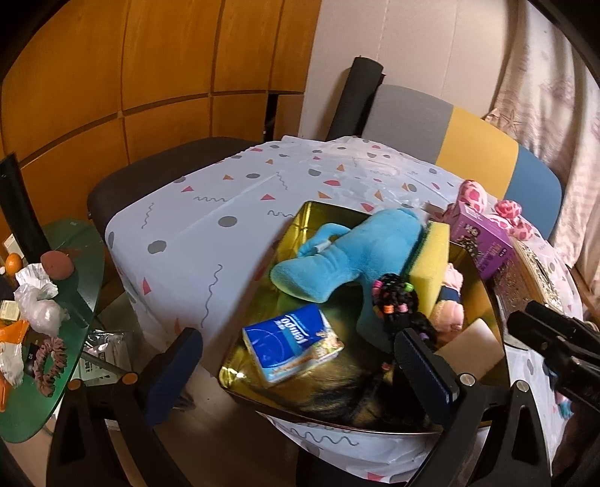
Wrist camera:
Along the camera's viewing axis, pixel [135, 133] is 52 cm out.
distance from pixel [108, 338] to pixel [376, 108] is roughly 137 cm
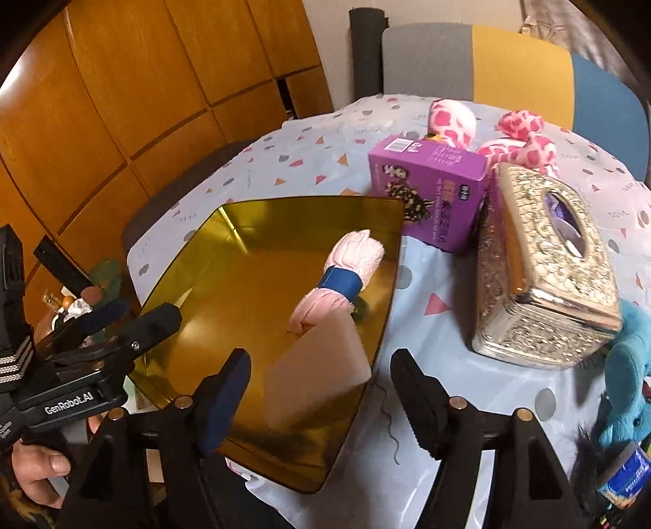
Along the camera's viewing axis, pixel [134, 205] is 70 cm out.
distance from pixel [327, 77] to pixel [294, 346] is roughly 157 cm
